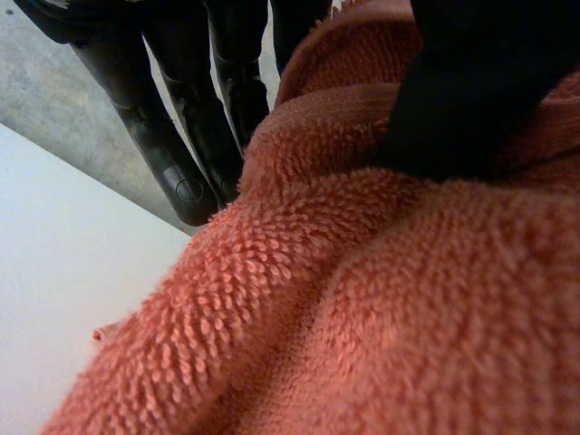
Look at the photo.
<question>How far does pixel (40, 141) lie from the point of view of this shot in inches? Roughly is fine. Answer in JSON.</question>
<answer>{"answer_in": 17}</answer>
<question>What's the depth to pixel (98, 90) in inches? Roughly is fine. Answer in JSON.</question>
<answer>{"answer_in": 17}</answer>
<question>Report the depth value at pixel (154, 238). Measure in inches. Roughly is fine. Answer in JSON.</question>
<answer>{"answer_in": 16}</answer>
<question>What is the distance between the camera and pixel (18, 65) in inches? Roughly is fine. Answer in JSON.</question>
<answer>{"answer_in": 17}</answer>
